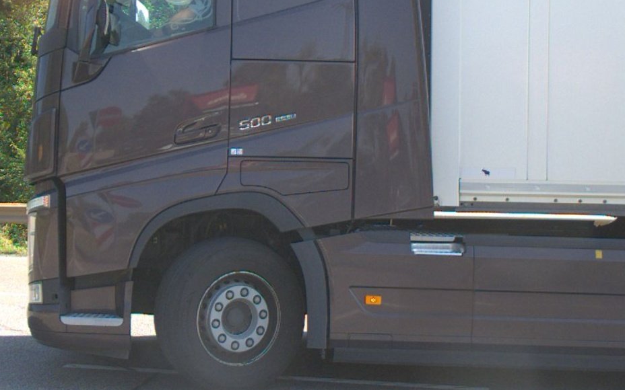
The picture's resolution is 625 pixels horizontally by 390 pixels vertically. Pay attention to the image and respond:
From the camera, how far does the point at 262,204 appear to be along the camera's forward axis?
7.07 metres

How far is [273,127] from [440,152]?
1.10m

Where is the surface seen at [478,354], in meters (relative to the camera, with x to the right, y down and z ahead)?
(1.07, 0.99, 7.23)

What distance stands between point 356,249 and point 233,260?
2.66 ft

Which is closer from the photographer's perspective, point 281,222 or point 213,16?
point 213,16

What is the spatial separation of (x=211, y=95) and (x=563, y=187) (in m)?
2.40

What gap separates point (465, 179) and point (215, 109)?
1774 millimetres

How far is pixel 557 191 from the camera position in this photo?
25.1 ft

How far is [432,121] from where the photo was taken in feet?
23.6

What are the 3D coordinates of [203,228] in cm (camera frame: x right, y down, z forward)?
(-78, 23, 778)

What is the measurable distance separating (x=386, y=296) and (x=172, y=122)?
1.76m

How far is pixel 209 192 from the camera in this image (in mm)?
7073

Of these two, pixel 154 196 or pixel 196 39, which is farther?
pixel 196 39

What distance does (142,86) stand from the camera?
23.1ft

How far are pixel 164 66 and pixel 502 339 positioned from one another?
277 centimetres

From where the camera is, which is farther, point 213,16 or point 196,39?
point 196,39

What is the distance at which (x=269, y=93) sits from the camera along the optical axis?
713 centimetres

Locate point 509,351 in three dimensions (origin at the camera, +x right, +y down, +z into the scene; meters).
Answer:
(1.27, 0.96, 7.22)

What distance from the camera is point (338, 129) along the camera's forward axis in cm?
717

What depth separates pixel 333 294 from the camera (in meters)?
8.05

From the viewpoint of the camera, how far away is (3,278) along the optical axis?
13.2m
